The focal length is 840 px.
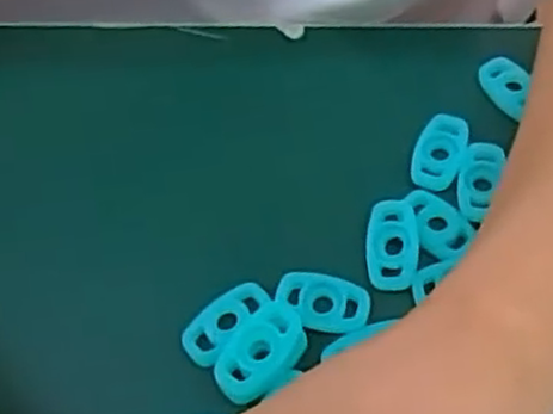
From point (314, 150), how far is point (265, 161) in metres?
0.023

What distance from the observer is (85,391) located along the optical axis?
35.6cm

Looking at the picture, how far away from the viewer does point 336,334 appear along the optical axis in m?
0.287

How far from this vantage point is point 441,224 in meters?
0.303

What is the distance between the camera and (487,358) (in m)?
0.214

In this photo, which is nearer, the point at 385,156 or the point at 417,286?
the point at 417,286

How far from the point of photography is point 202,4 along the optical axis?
0.399 meters

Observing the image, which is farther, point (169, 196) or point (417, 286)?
point (169, 196)

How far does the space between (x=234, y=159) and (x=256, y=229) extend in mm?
35

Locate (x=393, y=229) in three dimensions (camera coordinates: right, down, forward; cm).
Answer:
(4.2, 0.8, 30.1)

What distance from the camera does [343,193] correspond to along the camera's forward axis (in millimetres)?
383

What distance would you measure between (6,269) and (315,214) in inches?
5.20

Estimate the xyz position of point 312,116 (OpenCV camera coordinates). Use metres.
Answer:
(0.017, -0.042, 0.392)

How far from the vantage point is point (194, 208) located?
0.390 meters

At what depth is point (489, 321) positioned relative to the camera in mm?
217

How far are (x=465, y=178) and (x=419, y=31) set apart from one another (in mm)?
102

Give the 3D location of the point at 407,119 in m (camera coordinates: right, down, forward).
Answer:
(0.060, -0.040, 0.382)

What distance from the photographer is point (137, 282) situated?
0.380 meters

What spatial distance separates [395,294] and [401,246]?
17 mm

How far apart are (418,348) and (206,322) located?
0.096 metres
